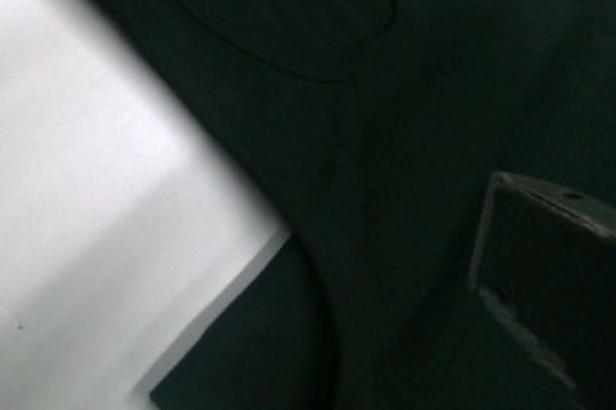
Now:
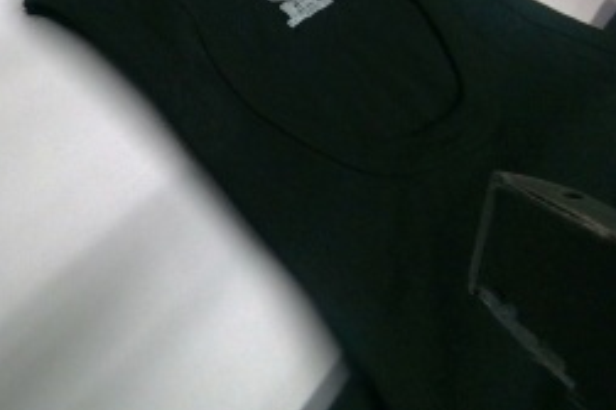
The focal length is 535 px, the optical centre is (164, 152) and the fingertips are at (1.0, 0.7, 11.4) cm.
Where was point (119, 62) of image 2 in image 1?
out of view
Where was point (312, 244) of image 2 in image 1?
[254, 133]
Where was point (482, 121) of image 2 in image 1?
[412, 37]
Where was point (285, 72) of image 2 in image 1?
out of view
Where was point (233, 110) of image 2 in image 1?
[182, 22]
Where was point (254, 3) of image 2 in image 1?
out of view
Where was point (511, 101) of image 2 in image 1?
[440, 21]
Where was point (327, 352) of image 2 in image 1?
[269, 223]
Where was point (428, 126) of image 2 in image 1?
[363, 41]
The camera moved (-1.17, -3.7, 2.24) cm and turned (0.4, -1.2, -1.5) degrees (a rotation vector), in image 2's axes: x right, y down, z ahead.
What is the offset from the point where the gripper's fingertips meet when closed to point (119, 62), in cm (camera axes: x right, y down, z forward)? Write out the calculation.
Match in image 1: out of view, so can't triangulate
Depth by eye ≈ 19.4 cm
Right of the camera = (x − centre x) × depth ÷ focal length = (119 − 164) × 19.4 ÷ 535 = -1.6 cm
Down from the camera = (y − centre y) × depth ÷ focal length = (62 − 152) × 19.4 ÷ 535 = -3.3 cm
From the fingertips = (right, down, depth) − fingertips = (-1.6, -3.3, 19.4) − (1.0, 0.7, 11.4) = (-2.6, -4.0, 8.0) cm
Between the fingers? no
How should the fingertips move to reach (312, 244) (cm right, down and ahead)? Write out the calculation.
Match in image 1: (254, 133)
Lens distortion: small
Without the rotation = (254, 133) rotated by (-0.4, 1.2, 1.5) degrees = (266, 139)
Disparity in y = 139 − 244 = -105 px
Pixels from centre = 139 − 152 = -13 px
Depth = (focal length × move down − pixels from centre × move ahead) ÷ disparity = (535 × (-3.7) − (-13) × 2.24) ÷ (-105) = (-1979.5 − (-29.12)) ÷ (-105) = -1950.38 ÷ (-105) = 18.6 cm
Right of the camera = (x − centre x) × depth ÷ focal length = (312 − 164) × 18.6 ÷ 535 = 5.1 cm
Down from the camera = (y − centre y) × depth ÷ focal length = (244 − 152) × 18.6 ÷ 535 = 3.2 cm
From the fingertips = (right, down, depth) − fingertips = (5.1, 3.2, 18.6) − (1.0, 0.7, 11.4) = (4.1, 2.5, 7.2) cm
Between the fingers? no
